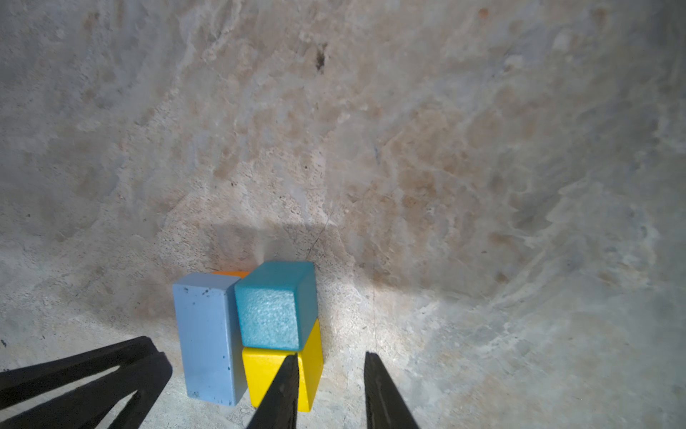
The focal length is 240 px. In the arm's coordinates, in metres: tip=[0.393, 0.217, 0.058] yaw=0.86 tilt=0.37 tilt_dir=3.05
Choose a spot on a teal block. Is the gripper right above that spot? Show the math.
Teal block: at (277, 291)
Going straight down, the gripper lands at: (343, 317)
Error right in the image ≈ -0.023 m
Error up in the image ≈ 0.025 m
Image right, in the arm's axes = (cos(yaw), sin(yaw)) = (cos(0.86), sin(0.86)) = (0.652, 0.758)
Image up, in the arm's axes = (-sin(yaw), cos(yaw)) = (-0.758, 0.652)
Move = error right × image right + error up × image up = -0.023 × (0.652, 0.758) + 0.025 × (-0.758, 0.652) = (-0.034, -0.001) m
Goal = tip + move = (0.393, 0.217) + (-0.034, -0.001) = (0.359, 0.216) m
Length of the move = √((-0.034)² + (-0.001)²) = 0.034 m
Lined up (within 0.02 m)? 0.034 ≥ 0.02, so no
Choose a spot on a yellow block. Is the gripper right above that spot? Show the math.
Yellow block: at (263, 361)
Going straight down, the gripper lands at: (343, 317)
Error right in the image ≈ -0.033 m
Error up in the image ≈ -0.008 m
Image right, in the arm's axes = (cos(yaw), sin(yaw)) = (cos(0.86), sin(0.86)) = (0.652, 0.758)
Image up, in the arm's axes = (-sin(yaw), cos(yaw)) = (-0.758, 0.652)
Move = error right × image right + error up × image up = -0.033 × (0.652, 0.758) + (-0.008) × (-0.758, 0.652) = (-0.015, -0.030) m
Goal = tip + move = (0.393, 0.217) + (-0.015, -0.030) = (0.378, 0.187) m
Length of the move = √((-0.015)² + (-0.030)²) = 0.034 m
Lined up (within 0.02 m)? 0.034 ≥ 0.02, so no
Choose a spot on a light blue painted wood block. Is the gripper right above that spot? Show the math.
Light blue painted wood block: at (203, 292)
Going straight down, the gripper lands at: (343, 317)
Error right in the image ≈ -0.060 m
Error up in the image ≈ 0.021 m
Image right, in the arm's axes = (cos(yaw), sin(yaw)) = (cos(0.86), sin(0.86)) = (0.652, 0.758)
Image up, in the arm's axes = (-sin(yaw), cos(yaw)) = (-0.758, 0.652)
Move = error right × image right + error up × image up = -0.060 × (0.652, 0.758) + 0.021 × (-0.758, 0.652) = (-0.055, -0.032) m
Goal = tip + move = (0.393, 0.217) + (-0.055, -0.032) = (0.338, 0.185) m
Length of the move = √((-0.055)² + (-0.032)²) = 0.064 m
Lined up (within 0.02 m)? 0.064 ≥ 0.02, so no
